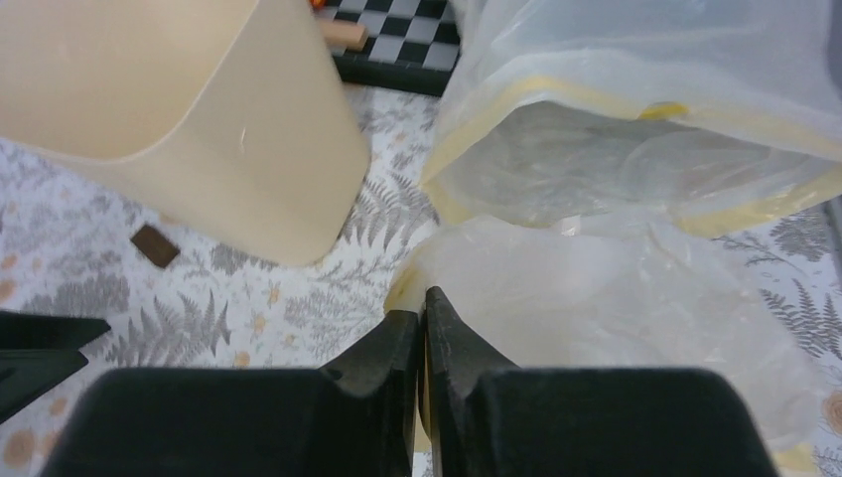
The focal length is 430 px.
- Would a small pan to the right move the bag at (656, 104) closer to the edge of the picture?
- no
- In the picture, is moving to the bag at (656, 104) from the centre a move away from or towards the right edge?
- towards
